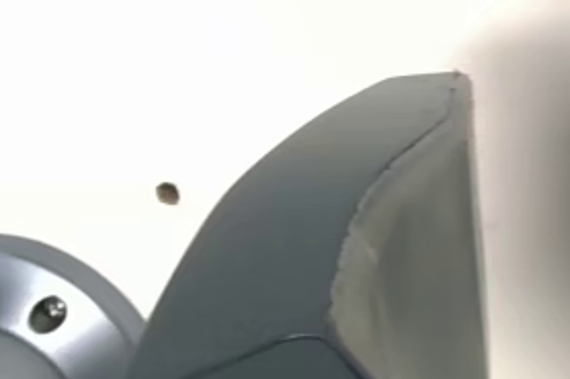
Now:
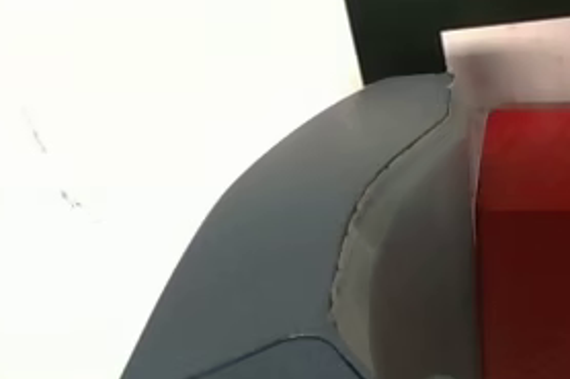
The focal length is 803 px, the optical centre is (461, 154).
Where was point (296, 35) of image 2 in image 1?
out of view
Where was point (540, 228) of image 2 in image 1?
out of view
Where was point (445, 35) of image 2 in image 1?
out of view
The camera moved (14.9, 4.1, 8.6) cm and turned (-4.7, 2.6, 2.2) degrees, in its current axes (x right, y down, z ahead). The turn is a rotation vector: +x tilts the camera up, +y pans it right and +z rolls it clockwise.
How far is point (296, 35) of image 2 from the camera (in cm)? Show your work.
In image 1: out of view, so can't triangulate
Depth by eye ~ 16.4 cm
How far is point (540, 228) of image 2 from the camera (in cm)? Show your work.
In image 1: out of view, so can't triangulate
Depth by eye ~ 12.7 cm
